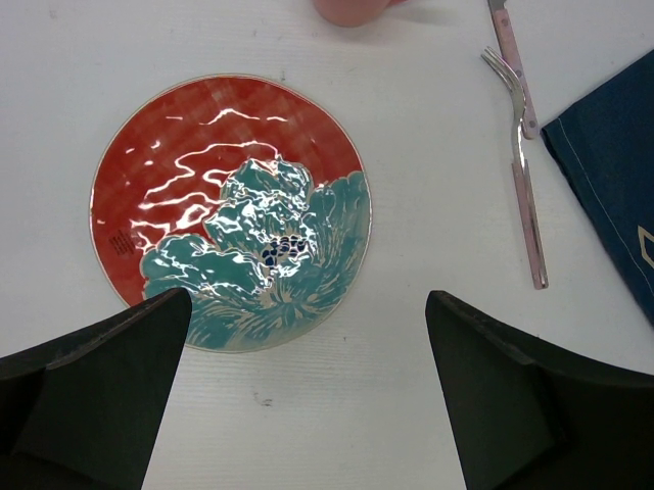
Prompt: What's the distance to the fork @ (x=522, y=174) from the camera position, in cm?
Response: 35.1

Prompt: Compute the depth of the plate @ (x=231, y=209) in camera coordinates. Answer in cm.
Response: 32.3

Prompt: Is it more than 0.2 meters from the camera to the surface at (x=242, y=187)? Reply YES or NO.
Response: YES.

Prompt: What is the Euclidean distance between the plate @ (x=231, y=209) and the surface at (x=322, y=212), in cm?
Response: 7.3

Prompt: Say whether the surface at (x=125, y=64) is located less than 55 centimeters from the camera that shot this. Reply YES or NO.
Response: YES.

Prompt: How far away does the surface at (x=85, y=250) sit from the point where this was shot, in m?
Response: 0.323

